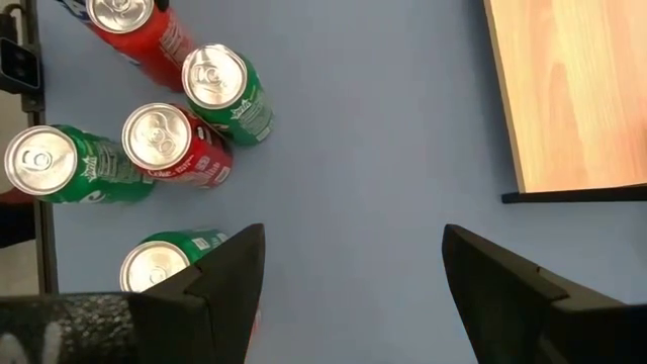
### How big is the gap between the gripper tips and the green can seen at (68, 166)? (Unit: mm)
It's 257mm.

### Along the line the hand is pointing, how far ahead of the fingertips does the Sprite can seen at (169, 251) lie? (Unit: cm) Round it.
Still 12cm.

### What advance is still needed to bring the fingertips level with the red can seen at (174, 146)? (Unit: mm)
155mm in the pointing direction.

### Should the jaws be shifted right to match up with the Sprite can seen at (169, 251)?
No.

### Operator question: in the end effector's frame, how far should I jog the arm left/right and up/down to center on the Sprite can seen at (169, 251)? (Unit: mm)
Shift 132mm to the left and 80mm down.

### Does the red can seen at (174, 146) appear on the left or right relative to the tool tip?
Pretty sure it's left.

